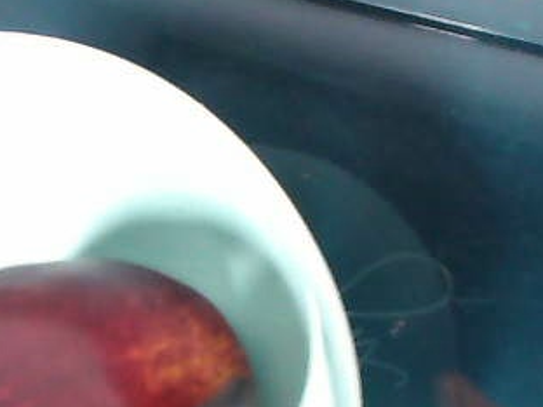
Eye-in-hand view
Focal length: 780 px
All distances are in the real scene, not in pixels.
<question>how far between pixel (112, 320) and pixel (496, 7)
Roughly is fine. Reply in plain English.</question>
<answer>distance from pixel (112, 320) to pixel (496, 7) is roughly 94 mm</answer>
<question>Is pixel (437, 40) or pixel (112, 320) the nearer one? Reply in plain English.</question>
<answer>When pixel (437, 40) and pixel (112, 320) are compared by distance to the camera, the closer is pixel (112, 320).</answer>
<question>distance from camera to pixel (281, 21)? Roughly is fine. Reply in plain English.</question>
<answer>The distance between the lens and pixel (281, 21) is 169 mm.</answer>
